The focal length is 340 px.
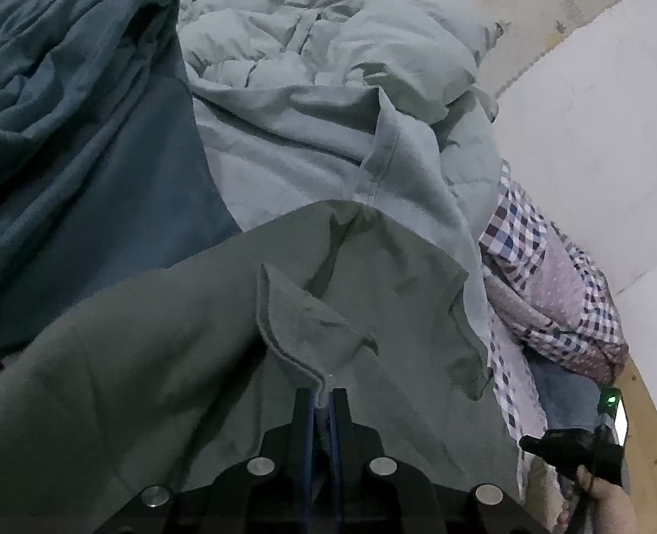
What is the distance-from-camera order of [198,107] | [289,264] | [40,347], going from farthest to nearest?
[198,107], [289,264], [40,347]

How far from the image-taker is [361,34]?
1.215ft

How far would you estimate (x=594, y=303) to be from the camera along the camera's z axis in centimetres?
79.0

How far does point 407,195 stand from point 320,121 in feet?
0.380

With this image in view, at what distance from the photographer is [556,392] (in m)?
0.822

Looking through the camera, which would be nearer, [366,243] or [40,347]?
[40,347]

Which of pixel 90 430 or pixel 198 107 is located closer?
pixel 90 430

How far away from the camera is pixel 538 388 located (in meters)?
0.854

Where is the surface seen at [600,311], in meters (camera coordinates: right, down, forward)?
(0.828, 0.103, 0.783)

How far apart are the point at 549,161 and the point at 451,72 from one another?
0.917 meters

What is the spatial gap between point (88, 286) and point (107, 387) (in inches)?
2.09

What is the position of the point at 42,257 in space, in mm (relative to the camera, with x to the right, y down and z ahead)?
(-110, -8, 98)

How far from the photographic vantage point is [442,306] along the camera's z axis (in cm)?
34.0

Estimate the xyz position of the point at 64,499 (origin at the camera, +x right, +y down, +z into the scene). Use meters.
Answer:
(-0.082, 0.068, 0.062)

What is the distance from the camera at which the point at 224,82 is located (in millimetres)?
340

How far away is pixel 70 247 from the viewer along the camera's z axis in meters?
0.110

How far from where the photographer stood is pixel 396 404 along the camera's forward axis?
0.616 ft

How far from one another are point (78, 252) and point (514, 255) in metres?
0.770

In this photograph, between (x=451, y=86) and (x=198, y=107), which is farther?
(x=451, y=86)

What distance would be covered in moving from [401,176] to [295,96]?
0.436ft

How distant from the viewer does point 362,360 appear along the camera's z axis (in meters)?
0.192

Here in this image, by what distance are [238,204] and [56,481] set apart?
0.732 ft

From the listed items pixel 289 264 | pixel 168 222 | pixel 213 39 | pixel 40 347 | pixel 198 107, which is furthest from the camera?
pixel 213 39
